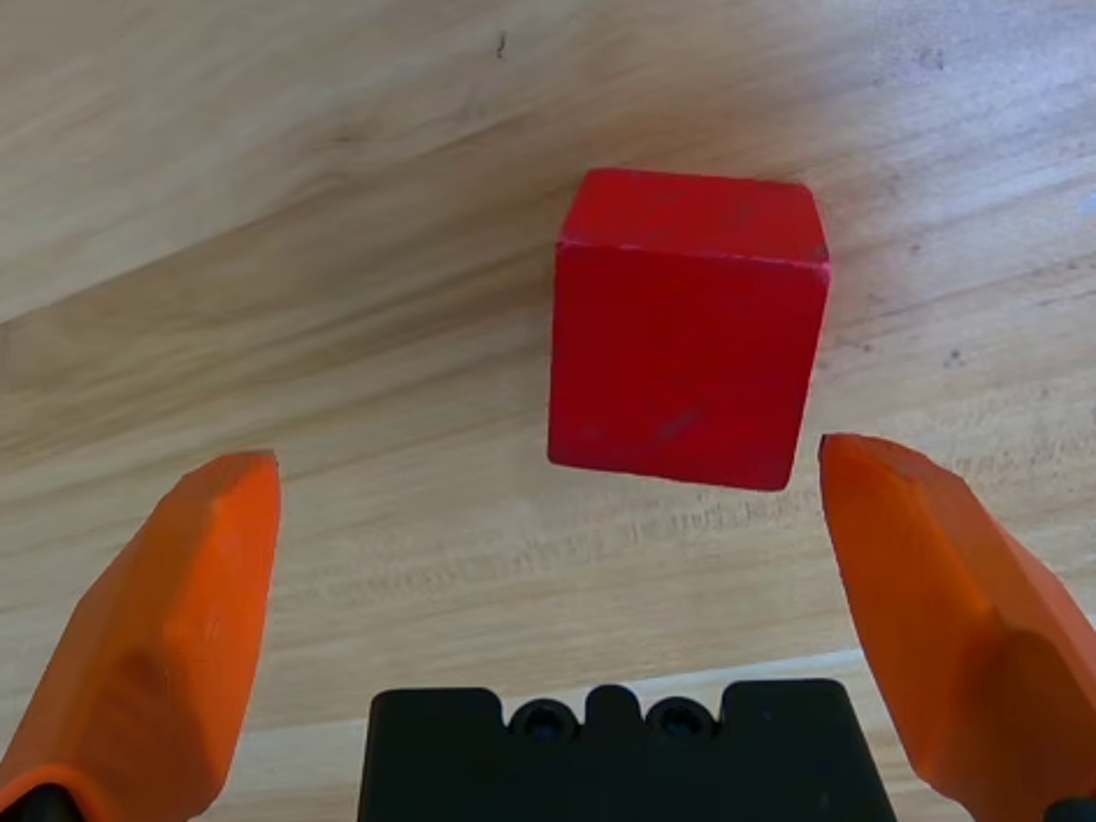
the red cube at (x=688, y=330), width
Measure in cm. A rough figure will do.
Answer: roughly 4 cm
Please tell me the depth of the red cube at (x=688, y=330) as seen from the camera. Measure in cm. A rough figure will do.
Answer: roughly 14 cm
